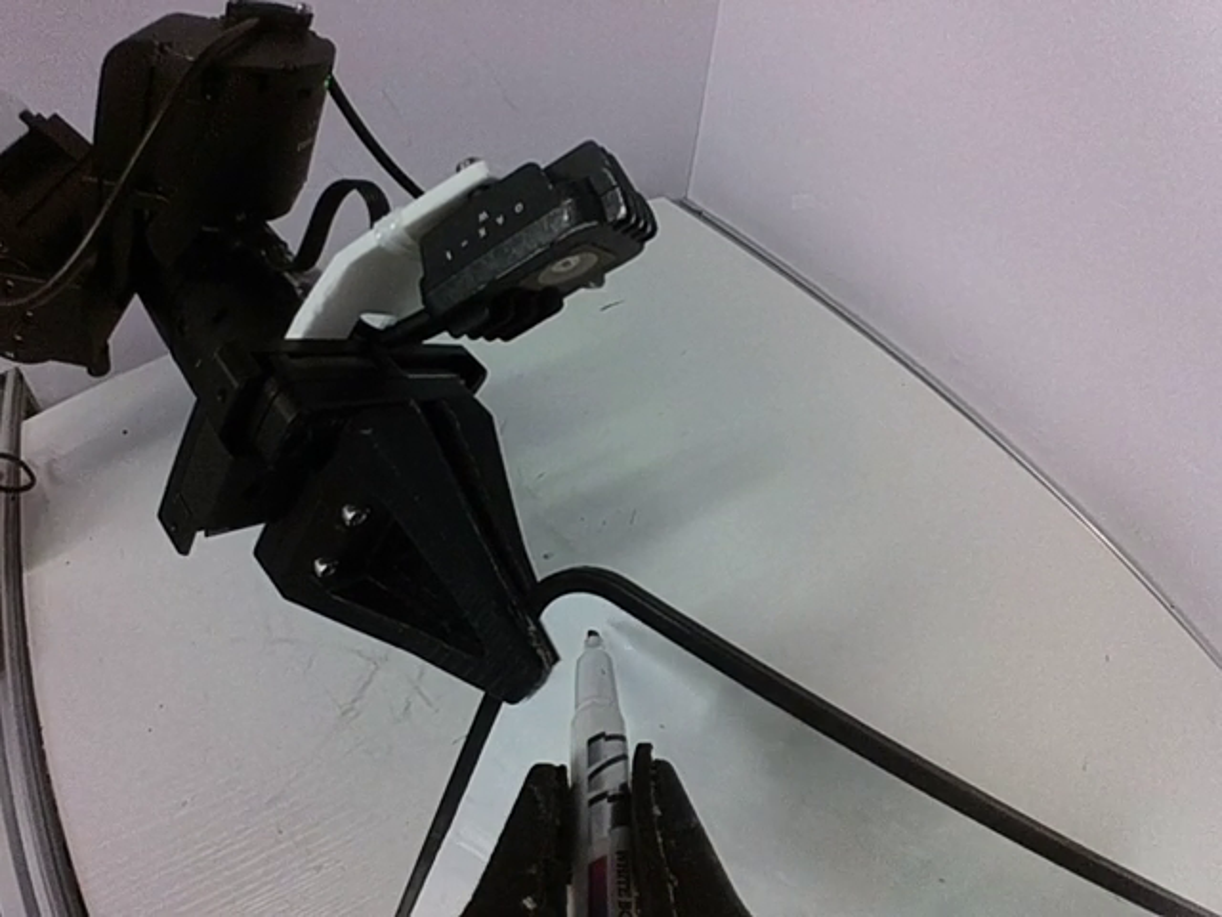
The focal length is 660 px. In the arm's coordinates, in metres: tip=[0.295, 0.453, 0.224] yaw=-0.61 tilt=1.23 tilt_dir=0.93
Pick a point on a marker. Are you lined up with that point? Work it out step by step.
Marker: at (596, 719)
Going straight down, the gripper lands at: (560, 908)
Offset right in the image ≈ -0.003 m
Offset up in the image ≈ 0.014 m
Image right, in the arm's axes = (cos(yaw), sin(yaw)) = (cos(-0.61), sin(-0.61)) = (0.820, -0.573)
Image up, in the arm's axes = (-sin(yaw), cos(yaw)) = (0.573, 0.820)
Move = offset right · image right + offset up · image up = -0.003 · (0.820, -0.573) + 0.014 · (0.573, 0.820) = (0.006, 0.013) m
Target = tip + move = (0.295, 0.453) + (0.006, 0.013) = (0.301, 0.466) m
Distance to move = √(0.006² + 0.013²) = 0.014 m
Lined up (within 0.02 m)? 0.014 < 0.02, so yes
